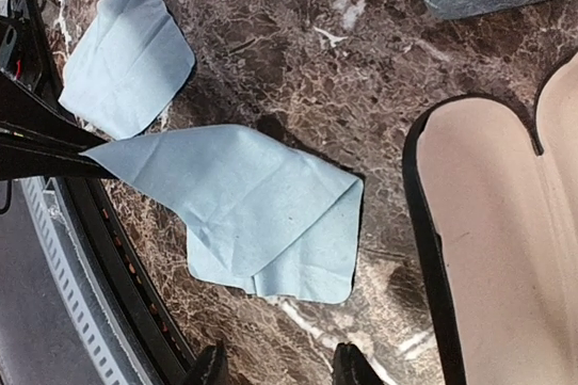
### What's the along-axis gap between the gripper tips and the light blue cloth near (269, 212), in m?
0.081 meters or so.

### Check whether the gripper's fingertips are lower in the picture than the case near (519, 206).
Yes.

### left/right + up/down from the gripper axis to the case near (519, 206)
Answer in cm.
It's 8.6 centimeters right and 2.9 centimeters up.

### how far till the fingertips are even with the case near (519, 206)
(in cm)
3.4 centimeters.

